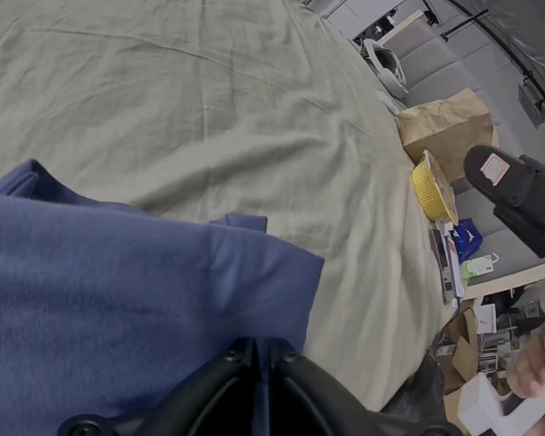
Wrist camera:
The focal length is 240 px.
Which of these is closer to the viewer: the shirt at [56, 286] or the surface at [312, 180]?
the shirt at [56, 286]
